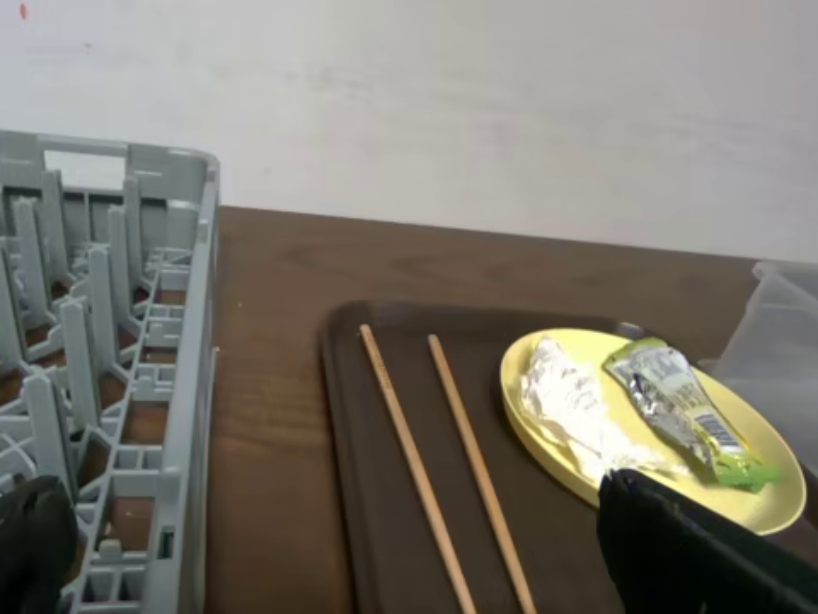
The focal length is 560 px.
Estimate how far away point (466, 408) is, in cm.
36.6
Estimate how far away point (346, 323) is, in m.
0.43
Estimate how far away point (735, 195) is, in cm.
64.6
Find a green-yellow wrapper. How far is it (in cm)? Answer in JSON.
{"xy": [645, 365], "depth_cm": 39.7}
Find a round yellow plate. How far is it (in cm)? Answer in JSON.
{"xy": [766, 510], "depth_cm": 31.8}
